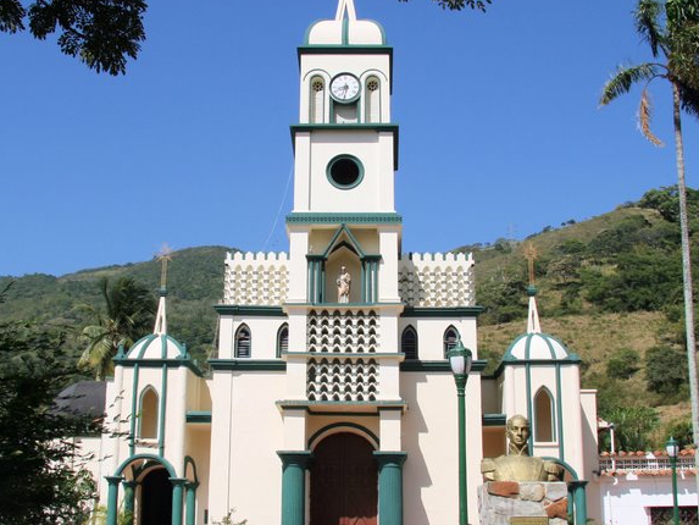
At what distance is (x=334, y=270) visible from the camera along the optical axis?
27471 millimetres

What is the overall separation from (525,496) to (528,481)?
0.51 feet

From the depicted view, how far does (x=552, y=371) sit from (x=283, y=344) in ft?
24.4

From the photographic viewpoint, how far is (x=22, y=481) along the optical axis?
7.12 m

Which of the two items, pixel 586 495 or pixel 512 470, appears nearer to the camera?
pixel 512 470

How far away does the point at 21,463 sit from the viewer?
702 cm

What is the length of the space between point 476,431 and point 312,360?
191 inches

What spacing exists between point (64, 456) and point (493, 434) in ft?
69.7

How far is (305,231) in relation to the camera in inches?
1070

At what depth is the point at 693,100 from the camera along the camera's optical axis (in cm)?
2658

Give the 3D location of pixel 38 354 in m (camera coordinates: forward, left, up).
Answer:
(7.66, 2.45, -0.73)

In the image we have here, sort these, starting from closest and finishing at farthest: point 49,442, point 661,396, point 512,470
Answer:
1. point 49,442
2. point 512,470
3. point 661,396

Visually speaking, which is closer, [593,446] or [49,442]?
[49,442]

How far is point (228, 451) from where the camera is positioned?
85.5 ft

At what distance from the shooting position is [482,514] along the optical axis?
10.3 m

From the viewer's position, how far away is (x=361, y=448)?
86.9 feet

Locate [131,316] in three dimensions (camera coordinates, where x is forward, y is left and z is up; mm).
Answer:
(49331, 11042, -2754)

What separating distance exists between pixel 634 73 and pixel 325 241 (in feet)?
31.2

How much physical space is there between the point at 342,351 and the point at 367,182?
502 centimetres

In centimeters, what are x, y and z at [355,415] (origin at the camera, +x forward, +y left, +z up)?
(2615, -16, -412)

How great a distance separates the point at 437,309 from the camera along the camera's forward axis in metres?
27.5

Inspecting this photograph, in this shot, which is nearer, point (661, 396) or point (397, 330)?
point (397, 330)

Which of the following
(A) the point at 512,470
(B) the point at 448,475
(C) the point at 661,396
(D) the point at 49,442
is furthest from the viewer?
(C) the point at 661,396
